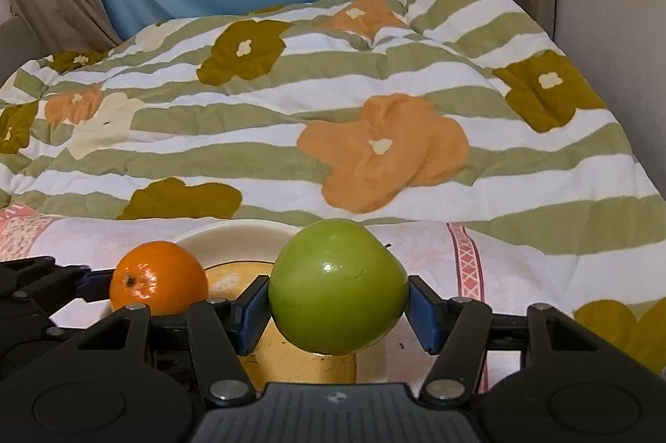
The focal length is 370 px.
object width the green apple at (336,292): 0.05 m
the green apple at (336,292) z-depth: 0.11 m
